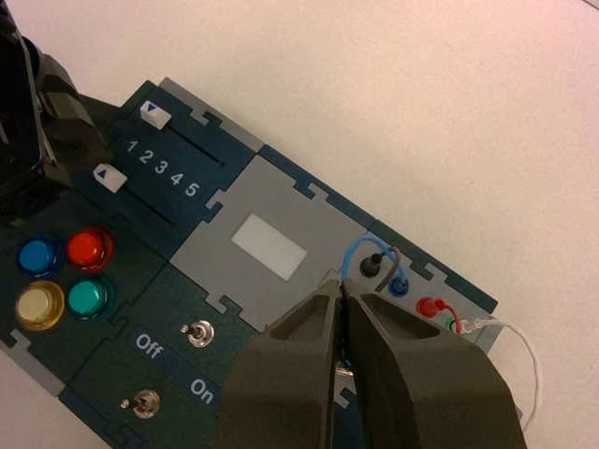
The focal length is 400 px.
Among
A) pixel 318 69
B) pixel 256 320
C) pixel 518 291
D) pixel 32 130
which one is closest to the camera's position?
pixel 32 130

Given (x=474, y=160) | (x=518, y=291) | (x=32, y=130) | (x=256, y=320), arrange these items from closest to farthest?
(x=32, y=130), (x=256, y=320), (x=518, y=291), (x=474, y=160)

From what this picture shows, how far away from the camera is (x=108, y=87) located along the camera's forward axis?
41.6 centimetres

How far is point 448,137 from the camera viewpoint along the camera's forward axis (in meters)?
0.383

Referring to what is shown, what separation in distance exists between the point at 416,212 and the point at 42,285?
29.9 cm

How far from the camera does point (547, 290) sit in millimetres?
341

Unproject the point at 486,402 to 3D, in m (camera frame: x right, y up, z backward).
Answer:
(0.033, -0.031, -0.068)

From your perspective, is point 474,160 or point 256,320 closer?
point 256,320

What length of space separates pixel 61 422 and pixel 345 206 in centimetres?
29.4

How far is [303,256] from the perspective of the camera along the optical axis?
0.274 meters

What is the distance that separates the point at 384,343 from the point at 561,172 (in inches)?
14.77

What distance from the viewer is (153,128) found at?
0.991 ft

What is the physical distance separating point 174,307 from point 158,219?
63mm

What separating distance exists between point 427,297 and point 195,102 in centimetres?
22.1

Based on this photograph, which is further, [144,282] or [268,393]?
[144,282]

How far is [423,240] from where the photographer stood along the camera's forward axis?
0.358 m

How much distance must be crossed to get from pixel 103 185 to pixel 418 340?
0.272 meters

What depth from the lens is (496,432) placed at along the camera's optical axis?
0.222 feet

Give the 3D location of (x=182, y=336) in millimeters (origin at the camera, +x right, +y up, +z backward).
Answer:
(-76, -73, -264)

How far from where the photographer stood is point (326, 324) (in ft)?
0.323

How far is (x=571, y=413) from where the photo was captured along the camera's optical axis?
315 millimetres

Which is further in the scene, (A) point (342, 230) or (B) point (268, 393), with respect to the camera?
(A) point (342, 230)

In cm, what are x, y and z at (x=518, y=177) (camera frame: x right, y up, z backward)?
(21.0, 4.5, -36.9)
